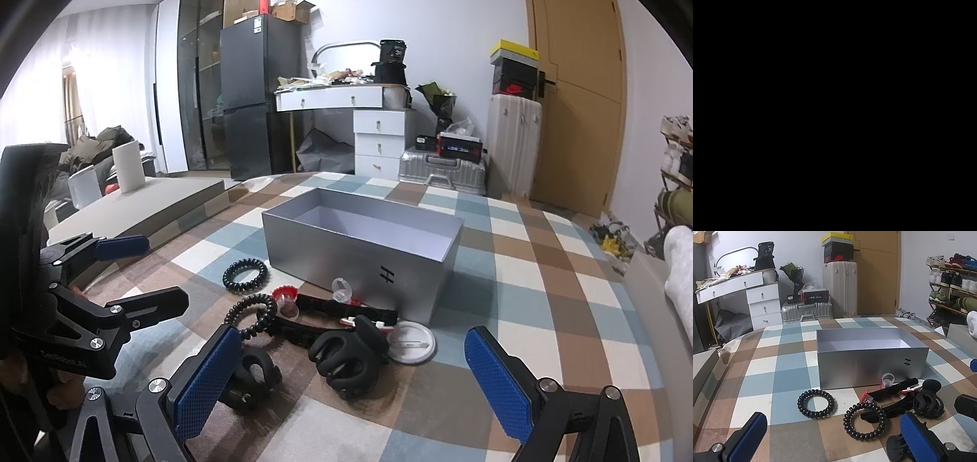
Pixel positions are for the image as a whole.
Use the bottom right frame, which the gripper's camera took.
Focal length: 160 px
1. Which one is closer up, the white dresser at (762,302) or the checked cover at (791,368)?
the checked cover
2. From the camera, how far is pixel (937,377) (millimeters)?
256 mm
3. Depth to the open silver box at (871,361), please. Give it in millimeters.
219 mm
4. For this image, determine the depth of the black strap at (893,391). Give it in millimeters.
211 mm
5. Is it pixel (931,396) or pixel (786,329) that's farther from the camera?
pixel (786,329)
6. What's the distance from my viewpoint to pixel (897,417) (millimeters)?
180 mm
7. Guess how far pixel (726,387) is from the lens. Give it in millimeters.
233 mm
